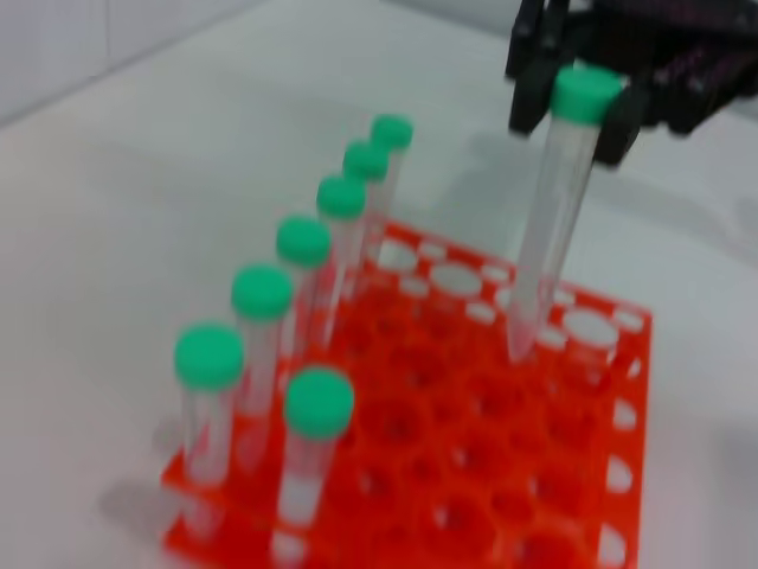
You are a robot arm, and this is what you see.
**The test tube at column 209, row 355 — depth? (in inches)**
8.6 in.

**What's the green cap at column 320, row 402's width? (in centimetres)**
2.0 cm.

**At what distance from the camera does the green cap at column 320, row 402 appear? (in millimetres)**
212 mm.

